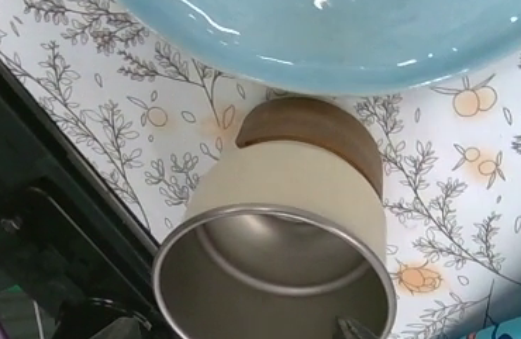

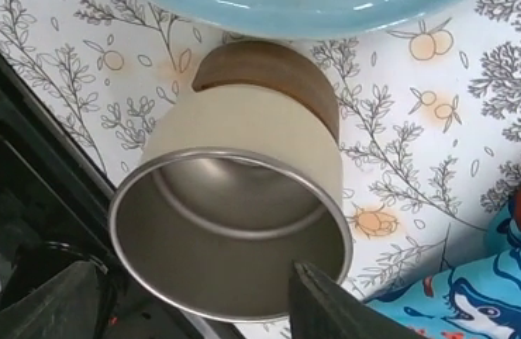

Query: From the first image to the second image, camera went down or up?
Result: down
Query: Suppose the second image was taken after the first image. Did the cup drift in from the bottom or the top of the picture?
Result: the bottom
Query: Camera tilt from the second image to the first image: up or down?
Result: up
